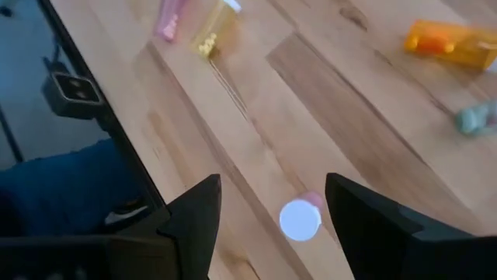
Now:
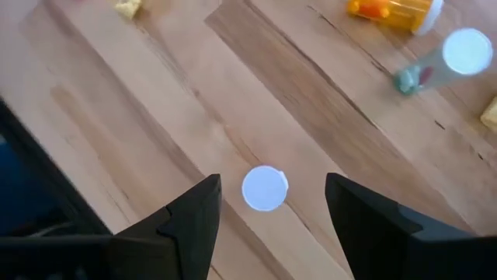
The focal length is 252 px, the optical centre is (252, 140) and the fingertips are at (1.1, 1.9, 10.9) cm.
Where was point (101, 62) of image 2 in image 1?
[182, 93]
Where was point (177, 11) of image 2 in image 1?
[243, 49]
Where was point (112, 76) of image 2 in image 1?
[189, 105]
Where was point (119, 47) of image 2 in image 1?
[197, 81]
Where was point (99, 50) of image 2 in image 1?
[182, 84]
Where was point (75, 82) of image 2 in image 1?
[164, 109]
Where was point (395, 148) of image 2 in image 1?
[450, 191]
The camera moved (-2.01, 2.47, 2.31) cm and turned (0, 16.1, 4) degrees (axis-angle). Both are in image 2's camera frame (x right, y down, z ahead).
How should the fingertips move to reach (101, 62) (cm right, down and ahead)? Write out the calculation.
Same point in image 1: (182, 93)
Lens distortion: small
Without the rotation = (182, 93) rotated by (0, -16.1, -4) degrees = (93, 95)
Parallax in y = 95 - 62 = 33 px
Pixels from centre = 95 - 140 = -45 px
Depth = (focal length × move down - pixels from centre × move ahead) / parallax = (252 × 2.47 - (-45) × 2.31) / 33 = (622.44 - (-103.95)) / 33 = 726.39 / 33 = 22.0 cm
Right of the camera ≈ -13.4 cm
Down from the camera ≈ -6.8 cm
Offset = (right, down, depth) - fingertips = (-13.4, -6.8, 22.0) - (1.1, 1.9, 10.9) = (-14.5, -8.7, 11.1) cm
Would the fingertips close on that exact spot? no
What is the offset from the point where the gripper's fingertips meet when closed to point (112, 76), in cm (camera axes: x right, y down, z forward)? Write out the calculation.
Same point in image 1: (189, 105)
Lens distortion: small
Without the rotation = (189, 105) rotated by (0, -16.1, -4) degrees = (103, 108)
Parallax in y = 108 - 76 = 32 px
Pixels from centre = 108 - 140 = -32 px
Depth = (focal length × move down - pixels from centre × move ahead) / parallax = (252 × 2.47 - (-32) × 2.31) / 32 = (622.44 - (-73.92)) / 32 = 696.36 / 32 = 21.8 cm
Right of the camera ≈ -12.3 cm
Down from the camera ≈ -5.5 cm
Offset = (right, down, depth) - fingertips = (-12.3, -5.5, 21.8) - (1.1, 1.9, 10.9) = (-13.4, -7.4, 10.9) cm
Would the fingertips close on that exact spot? no
